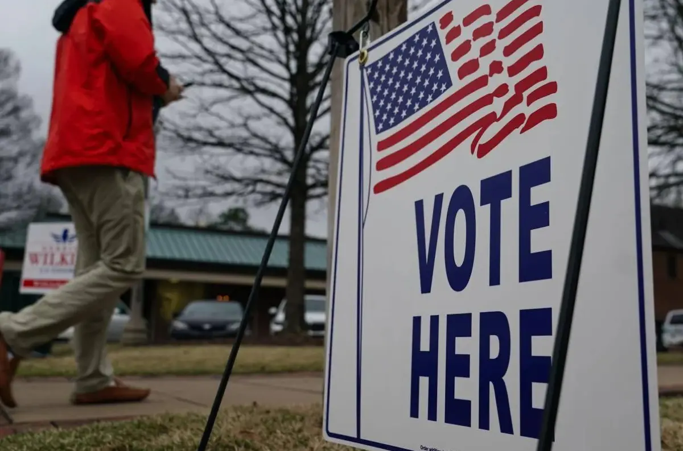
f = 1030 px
1. Say the depth of the brown leather shoe near (x=112, y=395).
~3.85 m
2. Quick question, how long is the brown leather shoe near (x=112, y=395)?
~0.29 m
